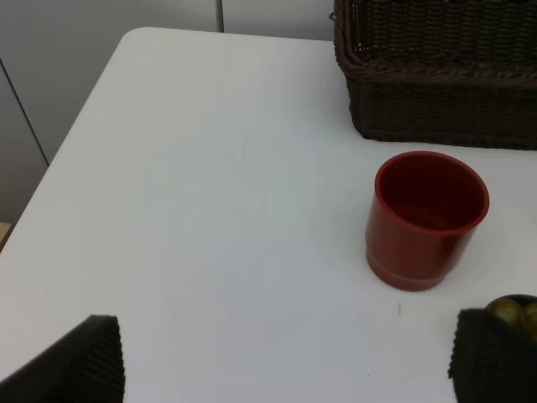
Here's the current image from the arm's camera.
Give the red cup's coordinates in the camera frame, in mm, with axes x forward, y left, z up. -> (427, -131, -1)
